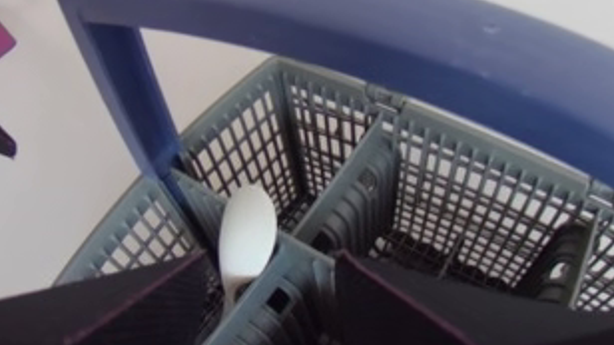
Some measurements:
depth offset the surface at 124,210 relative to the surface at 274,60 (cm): -3
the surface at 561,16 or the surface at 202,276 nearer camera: surface at 202,276
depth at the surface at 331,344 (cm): 23
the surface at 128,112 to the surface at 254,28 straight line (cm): 8
